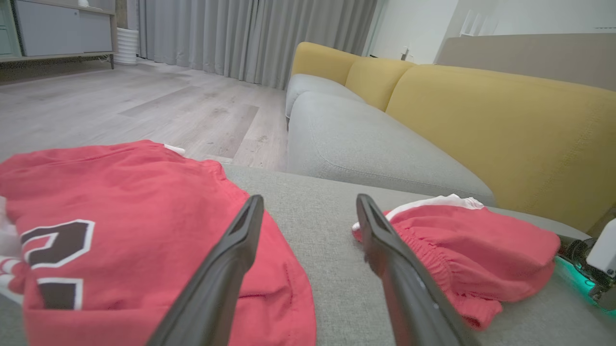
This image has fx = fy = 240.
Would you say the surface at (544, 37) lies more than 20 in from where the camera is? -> Yes
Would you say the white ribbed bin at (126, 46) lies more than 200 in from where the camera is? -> No
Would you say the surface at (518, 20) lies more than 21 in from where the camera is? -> Yes
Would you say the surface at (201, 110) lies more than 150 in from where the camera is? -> No
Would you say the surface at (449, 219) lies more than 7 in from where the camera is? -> Yes
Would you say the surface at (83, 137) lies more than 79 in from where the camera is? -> No
